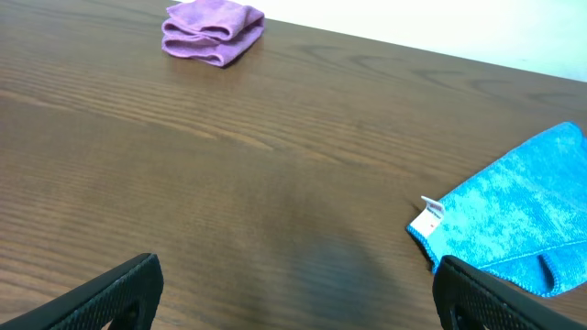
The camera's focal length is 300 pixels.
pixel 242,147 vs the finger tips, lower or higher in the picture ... higher
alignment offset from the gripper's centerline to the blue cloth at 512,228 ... 212 mm right, 110 mm down
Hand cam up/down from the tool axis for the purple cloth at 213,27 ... up
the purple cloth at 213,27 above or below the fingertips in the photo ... above
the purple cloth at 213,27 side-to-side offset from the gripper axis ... 113 mm left
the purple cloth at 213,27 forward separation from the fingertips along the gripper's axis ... 374 mm
